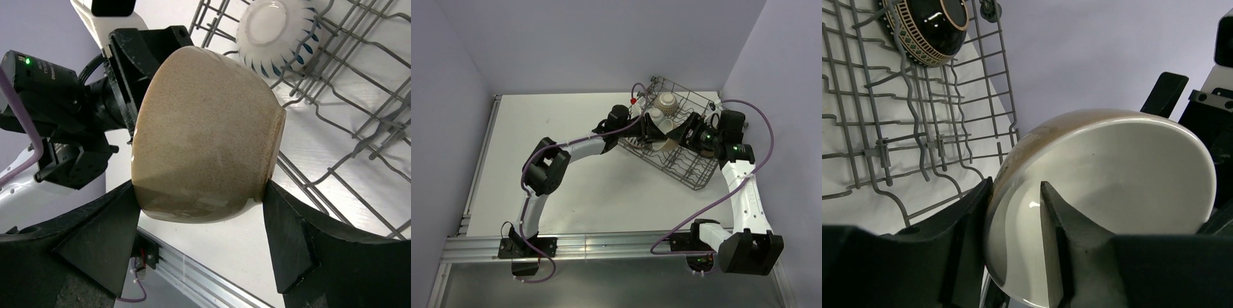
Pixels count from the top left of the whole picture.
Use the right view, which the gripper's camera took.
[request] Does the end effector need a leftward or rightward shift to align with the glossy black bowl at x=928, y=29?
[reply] Left
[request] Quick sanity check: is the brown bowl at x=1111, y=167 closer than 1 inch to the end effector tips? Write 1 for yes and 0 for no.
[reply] 0
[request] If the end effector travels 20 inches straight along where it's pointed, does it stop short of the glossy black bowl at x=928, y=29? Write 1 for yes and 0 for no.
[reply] 0
